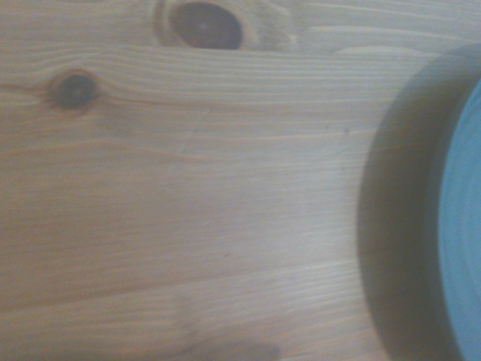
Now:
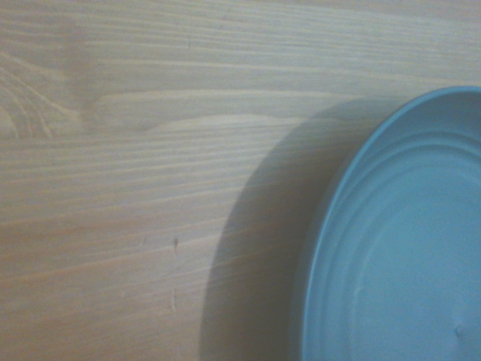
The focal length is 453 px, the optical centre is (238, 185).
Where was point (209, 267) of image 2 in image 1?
[367, 151]
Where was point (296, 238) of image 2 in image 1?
[427, 141]
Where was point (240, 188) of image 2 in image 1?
[391, 100]
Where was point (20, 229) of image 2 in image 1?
[260, 107]
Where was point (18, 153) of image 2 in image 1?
[261, 59]
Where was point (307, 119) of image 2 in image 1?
[441, 55]
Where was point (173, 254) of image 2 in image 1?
[345, 139]
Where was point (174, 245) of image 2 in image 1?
[346, 132]
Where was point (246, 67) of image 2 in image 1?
[401, 12]
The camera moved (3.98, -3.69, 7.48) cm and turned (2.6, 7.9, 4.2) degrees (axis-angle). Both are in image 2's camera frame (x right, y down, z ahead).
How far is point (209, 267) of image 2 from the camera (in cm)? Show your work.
Same point in image 1: (367, 151)
Lens distortion: small
With the camera's turn undone = (367, 151) rotated by (-2.6, -7.9, -4.2) degrees = (299, 165)
Shift in y = 165 − 267 = -102 px
Pixels from centre = 165 − 185 = -20 px
Depth = (focal length × move down − pixels from centre × move ahead) / shift = (453 × (-3.69) − (-20) × 7.48) / (-102) = (-1671.57 − (-149.6)) / (-102) = -1521.97 / (-102) = 14.9 cm
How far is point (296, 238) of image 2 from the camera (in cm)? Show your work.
Same point in image 1: (427, 141)
Lens distortion: small
With the camera's turn undone = (427, 141) rotated by (-2.6, -7.9, -4.2) degrees = (354, 152)
Shift in y = 152 − 238 = -86 px
Pixels from centre = 152 − 185 = -33 px
Depth = (focal length × move down − pixels from centre × move ahead) / shift = (453 × (-3.69) − (-33) × 7.48) / (-86) = (-1671.57 − (-246.84)) / (-86) = -1424.73 / (-86) = 16.6 cm
